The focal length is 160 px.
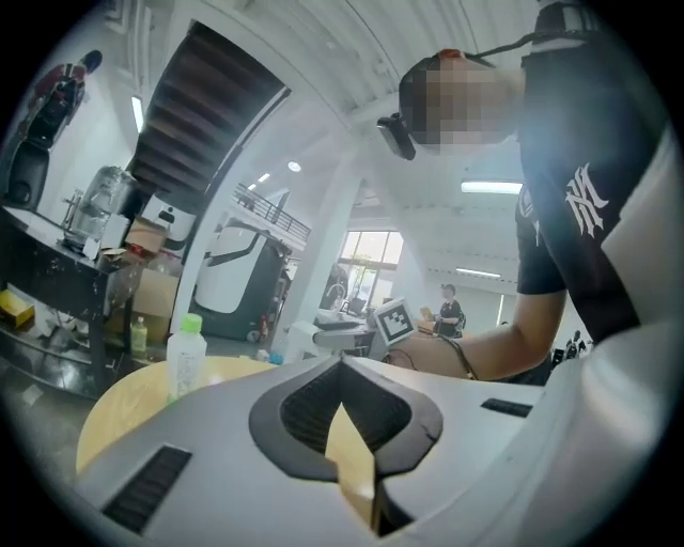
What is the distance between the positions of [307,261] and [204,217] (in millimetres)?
849

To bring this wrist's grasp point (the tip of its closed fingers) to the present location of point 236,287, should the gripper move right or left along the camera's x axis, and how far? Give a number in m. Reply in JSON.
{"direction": "left", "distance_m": 0.936}

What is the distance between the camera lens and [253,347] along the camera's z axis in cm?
124.0

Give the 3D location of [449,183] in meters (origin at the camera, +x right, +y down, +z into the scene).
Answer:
(1.526, -1.306, 1.880)

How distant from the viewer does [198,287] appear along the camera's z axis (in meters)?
1.078

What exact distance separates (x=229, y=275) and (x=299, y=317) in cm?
71.6

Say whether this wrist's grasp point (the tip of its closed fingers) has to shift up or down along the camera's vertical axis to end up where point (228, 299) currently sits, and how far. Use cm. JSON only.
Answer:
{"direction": "down", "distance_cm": 16.6}

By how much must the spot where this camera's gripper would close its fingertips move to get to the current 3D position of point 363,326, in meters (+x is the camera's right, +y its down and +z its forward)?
(0.036, 0.054, 0.211)

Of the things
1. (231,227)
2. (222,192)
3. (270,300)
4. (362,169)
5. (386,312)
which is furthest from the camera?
(362,169)

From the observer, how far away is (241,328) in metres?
1.294

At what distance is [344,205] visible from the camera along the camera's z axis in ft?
5.228

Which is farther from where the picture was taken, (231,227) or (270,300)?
(270,300)

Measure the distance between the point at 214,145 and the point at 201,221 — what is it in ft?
4.478

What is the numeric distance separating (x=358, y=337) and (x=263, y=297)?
1.407m

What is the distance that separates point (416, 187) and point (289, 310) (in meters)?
2.477

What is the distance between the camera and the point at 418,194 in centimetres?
235.5

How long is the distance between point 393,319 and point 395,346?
2.22 inches

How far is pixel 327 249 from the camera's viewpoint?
1482 mm

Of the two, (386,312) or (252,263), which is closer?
(386,312)

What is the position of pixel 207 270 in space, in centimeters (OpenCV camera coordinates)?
(-111.8, -3.0, 111.4)

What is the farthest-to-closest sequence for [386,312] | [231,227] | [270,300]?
[270,300] → [231,227] → [386,312]

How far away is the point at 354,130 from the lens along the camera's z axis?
154.4cm

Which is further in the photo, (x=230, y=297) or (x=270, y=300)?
(x=270, y=300)

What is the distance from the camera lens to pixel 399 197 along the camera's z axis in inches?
100.90

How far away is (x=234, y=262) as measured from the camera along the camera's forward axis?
124.5 cm

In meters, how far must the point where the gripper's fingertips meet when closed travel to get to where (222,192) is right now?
1.359

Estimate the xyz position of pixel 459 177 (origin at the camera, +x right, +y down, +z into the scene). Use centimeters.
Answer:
(158.6, -131.8, 172.3)
